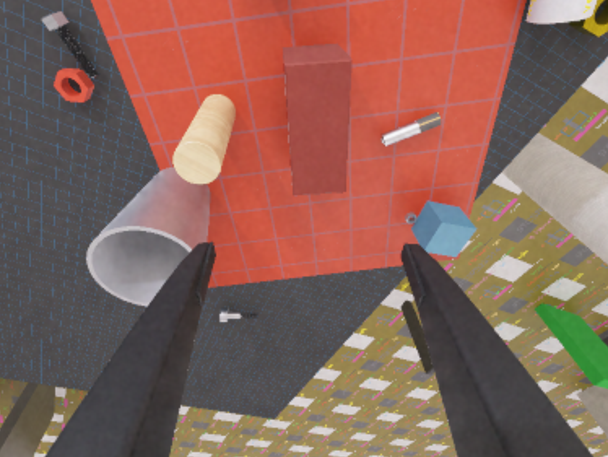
The nut @ (69, 90) and pixel (314, 165) are 7 inches apart.
The nut @ (69, 90) is at a depth of 9 inches.
The bolt @ (69, 39) and the cylinder @ (205, 140) sit about 5 inches from each other.
